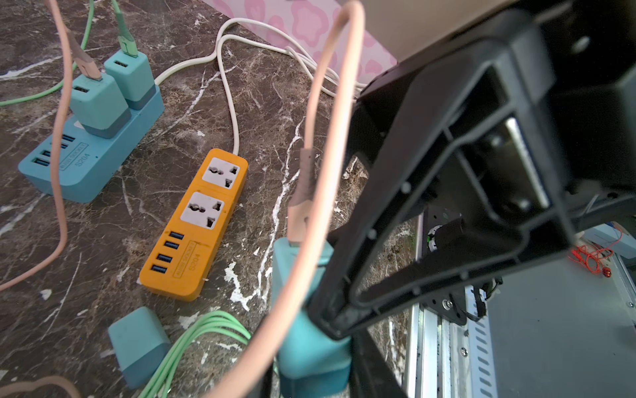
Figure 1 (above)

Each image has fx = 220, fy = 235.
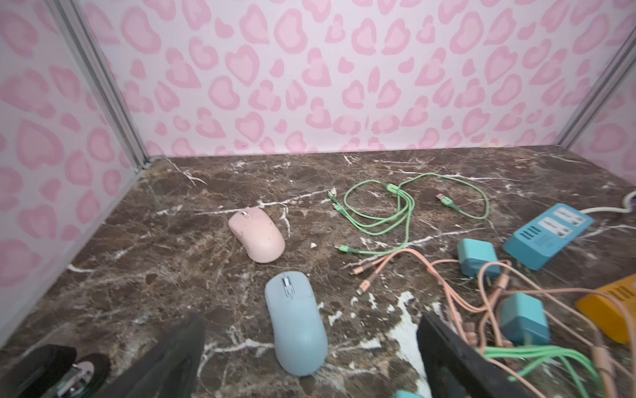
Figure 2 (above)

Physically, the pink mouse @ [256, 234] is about 102 millimeters in length.
